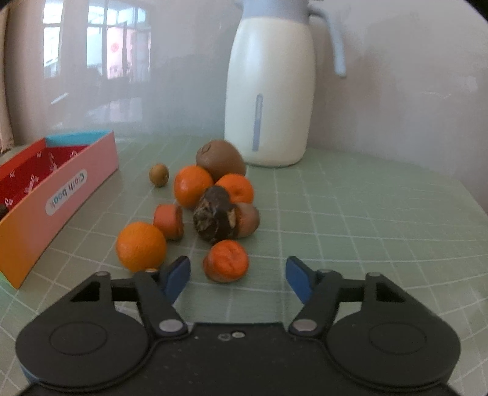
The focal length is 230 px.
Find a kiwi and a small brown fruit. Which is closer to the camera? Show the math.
Kiwi: pixel (220, 160), depth ≈ 22.3 cm
Small brown fruit: pixel (159, 175), depth ≈ 24.7 cm
Depths: 22.3 < 24.7
Closer to the camera: kiwi
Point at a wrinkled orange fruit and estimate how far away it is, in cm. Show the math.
Location: (226, 264)
Endpoints: (204, 273), (246, 252)
Apparent span = √((246 - 204)² + (273 - 252)²) = 47 px
Real span ≈ 3.3 cm
Depth = focal length × real span / apparent span = 230 × 3.3 / 47 = 16.1 cm
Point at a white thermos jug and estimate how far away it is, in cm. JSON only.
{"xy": [270, 91], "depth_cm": 25.3}
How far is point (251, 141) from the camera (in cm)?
29.3
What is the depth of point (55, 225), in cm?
17.4
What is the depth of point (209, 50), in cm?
33.3
